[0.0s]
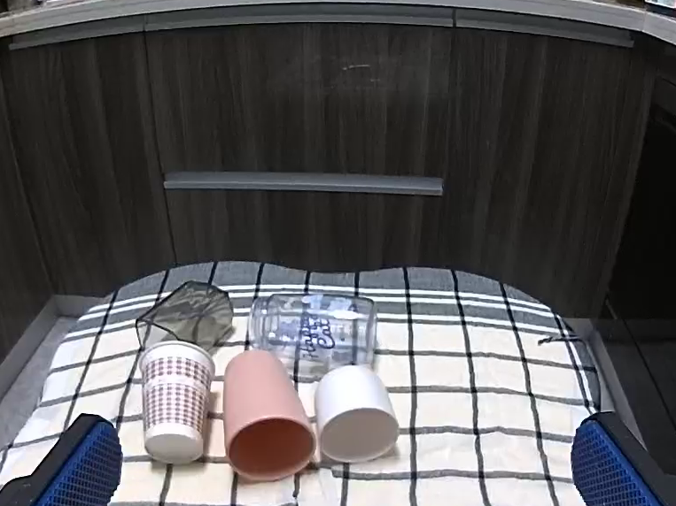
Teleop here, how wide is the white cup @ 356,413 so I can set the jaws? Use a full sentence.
A gripper closing on the white cup @ 356,413 needs an opening of about 6.2 cm.
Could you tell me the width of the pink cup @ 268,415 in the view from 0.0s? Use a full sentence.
Side to side, the width of the pink cup @ 268,415 in the view from 0.0s is about 6.5 cm.
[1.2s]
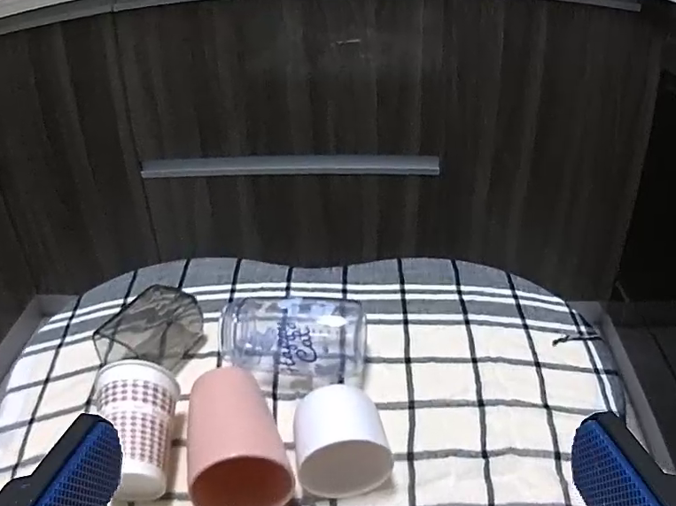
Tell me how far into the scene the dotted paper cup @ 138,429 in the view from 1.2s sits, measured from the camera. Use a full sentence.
The dotted paper cup @ 138,429 in the view from 1.2s appears at a camera distance of 36.5 cm.
